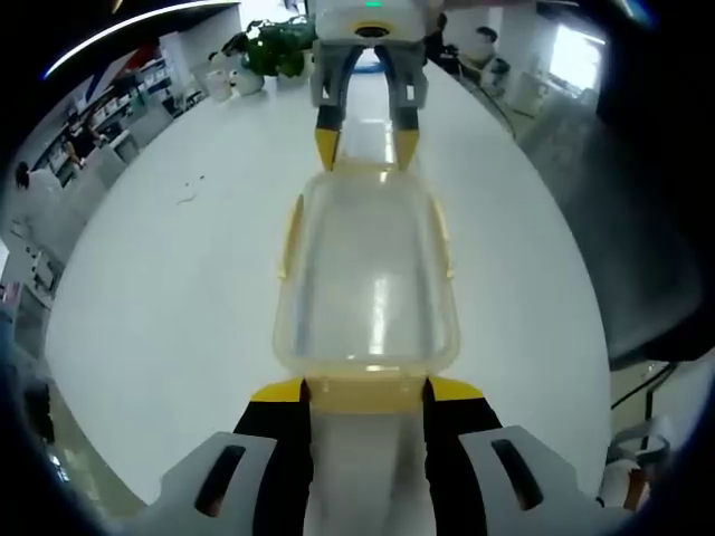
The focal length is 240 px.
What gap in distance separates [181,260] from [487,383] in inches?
14.19

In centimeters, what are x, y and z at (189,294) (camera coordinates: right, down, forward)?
(-19.6, 2.9, 21.2)

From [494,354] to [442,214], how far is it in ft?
0.523

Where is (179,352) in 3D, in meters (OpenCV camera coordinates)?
(-0.191, 0.087, 0.178)

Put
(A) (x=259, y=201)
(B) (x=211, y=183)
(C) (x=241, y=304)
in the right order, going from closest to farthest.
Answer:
(C) (x=241, y=304) → (A) (x=259, y=201) → (B) (x=211, y=183)

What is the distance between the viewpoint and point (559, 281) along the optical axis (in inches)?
8.19

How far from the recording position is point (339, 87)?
15.6 centimetres

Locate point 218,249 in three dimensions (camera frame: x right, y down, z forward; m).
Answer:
(-0.172, -0.022, 0.242)

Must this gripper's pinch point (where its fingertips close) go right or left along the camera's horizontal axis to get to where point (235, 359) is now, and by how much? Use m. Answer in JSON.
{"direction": "left", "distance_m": 0.113}

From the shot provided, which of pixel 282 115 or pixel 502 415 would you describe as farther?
pixel 282 115

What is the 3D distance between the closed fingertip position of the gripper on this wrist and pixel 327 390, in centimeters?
2.5

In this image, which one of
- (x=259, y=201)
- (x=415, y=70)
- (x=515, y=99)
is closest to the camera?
(x=415, y=70)

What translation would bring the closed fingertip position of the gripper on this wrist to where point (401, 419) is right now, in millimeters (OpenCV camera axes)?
(31, 65, 29)

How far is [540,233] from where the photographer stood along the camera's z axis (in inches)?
9.60

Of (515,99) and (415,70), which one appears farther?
(515,99)

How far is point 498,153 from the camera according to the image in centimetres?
33.9

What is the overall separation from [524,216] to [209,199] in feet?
1.480

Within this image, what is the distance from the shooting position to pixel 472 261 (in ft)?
0.737

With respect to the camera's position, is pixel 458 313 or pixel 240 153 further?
pixel 240 153

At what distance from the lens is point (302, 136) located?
0.366 metres

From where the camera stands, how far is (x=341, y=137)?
1.166ft

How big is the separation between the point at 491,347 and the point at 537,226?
0.618 feet

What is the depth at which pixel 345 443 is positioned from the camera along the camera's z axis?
144mm

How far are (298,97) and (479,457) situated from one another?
2.402 feet

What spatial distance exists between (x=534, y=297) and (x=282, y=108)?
635 millimetres

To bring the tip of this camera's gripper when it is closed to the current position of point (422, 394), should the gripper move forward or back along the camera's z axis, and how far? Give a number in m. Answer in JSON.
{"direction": "back", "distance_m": 0.023}

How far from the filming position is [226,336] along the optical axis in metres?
0.190
